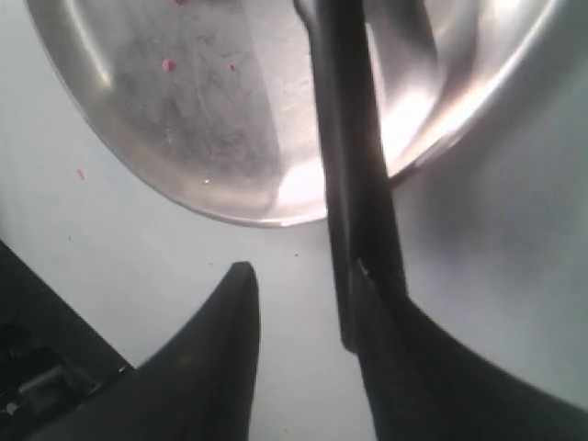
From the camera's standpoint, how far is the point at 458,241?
156 mm

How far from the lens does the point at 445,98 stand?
13.9 cm

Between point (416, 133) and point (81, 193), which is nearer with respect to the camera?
point (416, 133)

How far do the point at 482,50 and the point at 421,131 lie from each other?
2.9cm

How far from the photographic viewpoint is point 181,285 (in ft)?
0.861

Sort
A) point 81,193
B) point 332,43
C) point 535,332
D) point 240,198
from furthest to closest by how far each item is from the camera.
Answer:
point 81,193
point 240,198
point 535,332
point 332,43

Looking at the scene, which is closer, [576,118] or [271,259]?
[576,118]

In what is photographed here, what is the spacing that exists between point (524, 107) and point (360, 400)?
0.139 metres

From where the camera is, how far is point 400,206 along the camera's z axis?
166mm

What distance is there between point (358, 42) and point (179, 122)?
4.78 inches

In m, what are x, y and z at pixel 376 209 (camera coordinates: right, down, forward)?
(0.021, 0.003, 0.114)

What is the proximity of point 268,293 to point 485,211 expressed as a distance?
4.36 inches

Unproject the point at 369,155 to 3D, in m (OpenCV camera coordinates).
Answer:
(0.020, -0.011, 0.115)

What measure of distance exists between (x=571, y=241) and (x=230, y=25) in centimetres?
14.5

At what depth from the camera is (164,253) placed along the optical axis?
0.264 m

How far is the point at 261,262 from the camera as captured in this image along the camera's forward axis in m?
0.217

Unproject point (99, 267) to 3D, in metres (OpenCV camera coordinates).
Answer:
(-0.134, 0.048, 0.316)

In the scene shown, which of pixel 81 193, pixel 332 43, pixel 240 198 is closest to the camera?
pixel 332 43

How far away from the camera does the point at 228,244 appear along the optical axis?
228 mm

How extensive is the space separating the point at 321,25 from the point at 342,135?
29 mm

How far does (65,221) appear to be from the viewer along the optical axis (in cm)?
32.9

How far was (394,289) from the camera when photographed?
0.317 ft

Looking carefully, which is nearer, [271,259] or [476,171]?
[476,171]
